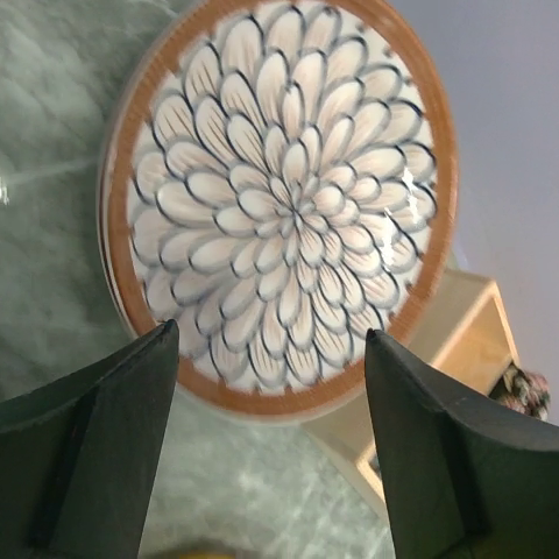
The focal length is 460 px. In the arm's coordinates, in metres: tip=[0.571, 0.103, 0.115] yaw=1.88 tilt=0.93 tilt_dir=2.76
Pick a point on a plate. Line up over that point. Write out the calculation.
Plate: pixel (276, 198)
Going straight down, the gripper lands at: (173, 294)
Offset right in the picture ≈ 0.060 m
Offset up in the picture ≈ 0.041 m
Picture right, in the arm's axes = (cos(yaw), sin(yaw)) = (cos(1.88), sin(1.88)) = (-0.304, 0.953)
Picture up, in the arm's axes = (-sin(yaw), cos(yaw)) = (-0.953, -0.304)
Move = offset right × picture right + offset up × picture up = 0.060 × (-0.304, 0.953) + 0.041 × (-0.953, -0.304) = (-0.057, 0.045) m
Target = tip + move = (0.571, 0.103) + (-0.057, 0.045) = (0.514, 0.148) m
Length of the move = √((-0.057)² + 0.045²) = 0.073 m
Already lined up (within 0.02 m)? 0.073 ≥ 0.02, so no
